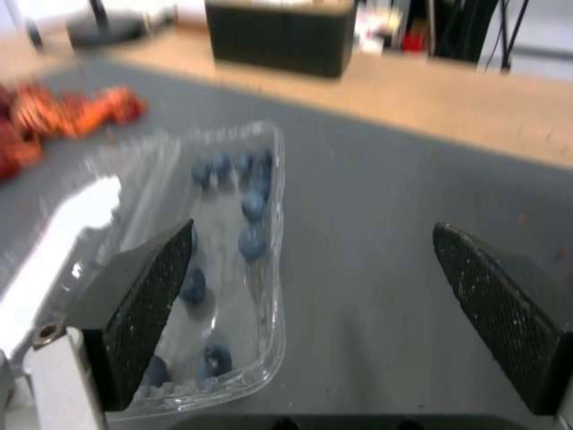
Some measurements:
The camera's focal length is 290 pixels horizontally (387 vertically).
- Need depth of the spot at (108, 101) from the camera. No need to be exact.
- 14 in
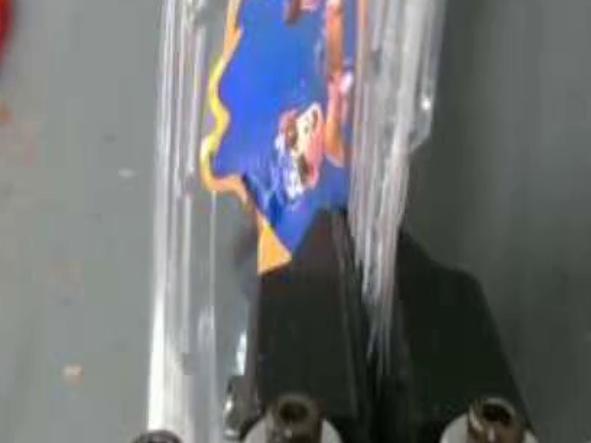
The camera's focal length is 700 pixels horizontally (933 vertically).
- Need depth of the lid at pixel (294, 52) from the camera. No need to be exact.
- 6 in
